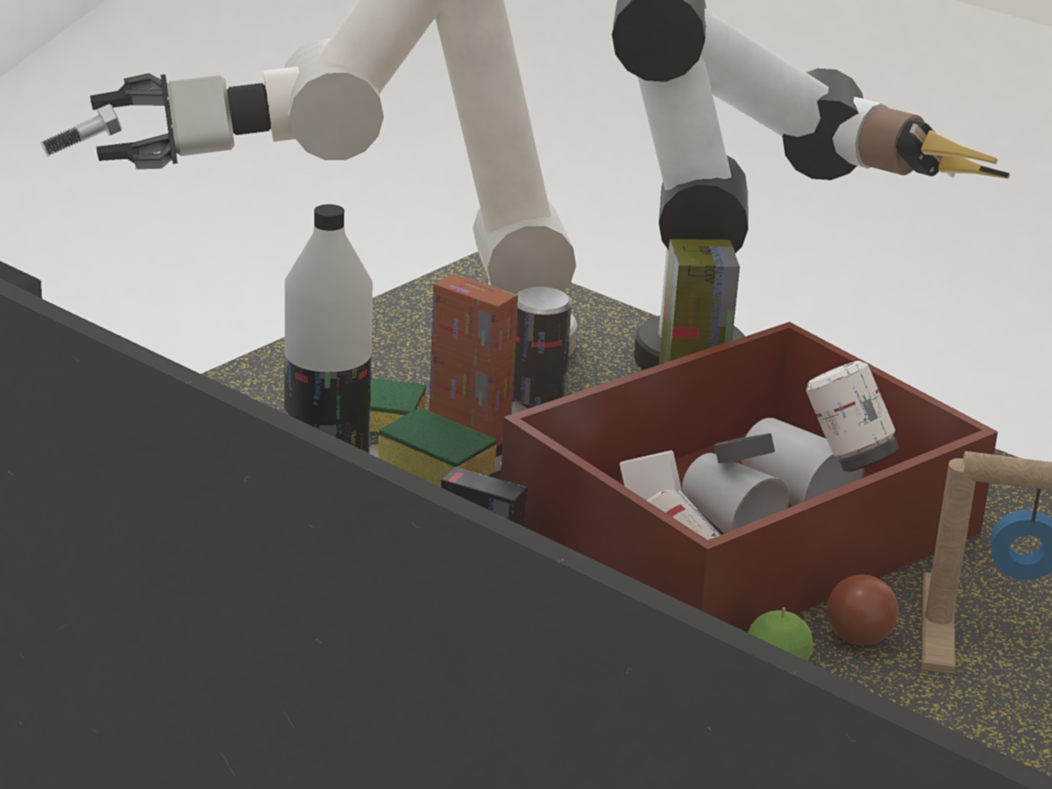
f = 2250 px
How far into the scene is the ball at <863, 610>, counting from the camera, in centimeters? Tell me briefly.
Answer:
I'd estimate 210 centimeters.
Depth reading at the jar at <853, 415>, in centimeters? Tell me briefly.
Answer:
Its depth is about 223 centimeters.
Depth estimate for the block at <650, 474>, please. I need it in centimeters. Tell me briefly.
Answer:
228 centimeters, roughly.
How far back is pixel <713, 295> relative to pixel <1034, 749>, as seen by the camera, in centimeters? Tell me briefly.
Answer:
Estimated 45 centimeters.
